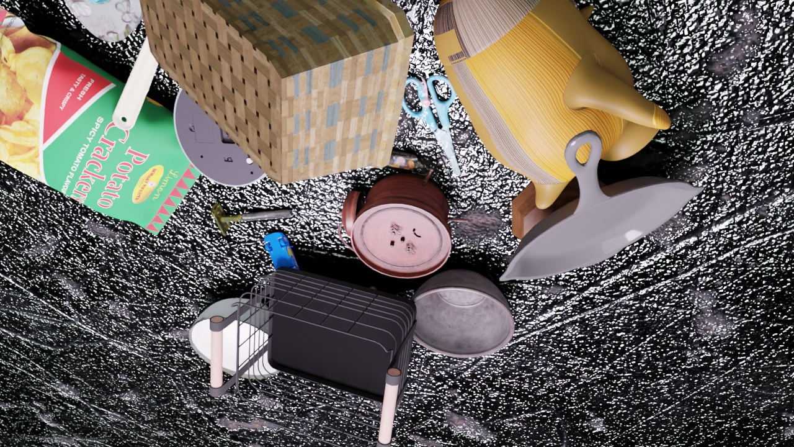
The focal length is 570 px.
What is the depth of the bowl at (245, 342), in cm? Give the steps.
Edge pixels: (189, 337), (267, 337)
Actual size across the view ≈ 12.3 cm
Size in pixels = 267 - 189 = 78 px
Distance from the camera = focal length * actual size / size in pixels = 570 * 12.3 / 78 = 89.9 cm
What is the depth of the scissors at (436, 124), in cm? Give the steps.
Edge pixels: (447, 78), (453, 173)
Actual size across the view ≈ 10.4 cm
Size in pixels = sqrt((453 - 447)^2 + (173 - 78)^2) = 95 px
Distance from the camera = focal length * actual size / size in pixels = 570 * 10.4 / 95 = 62.4 cm
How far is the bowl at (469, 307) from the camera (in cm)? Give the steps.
Edge pixels: (416, 319), (514, 320)
Actual size across the view ≈ 13.3 cm
Size in pixels = sqrt((514 - 416)^2 + (320 - 319)^2) = 98 px
Distance from the camera = focal length * actual size / size in pixels = 570 * 13.3 / 98 = 77.4 cm
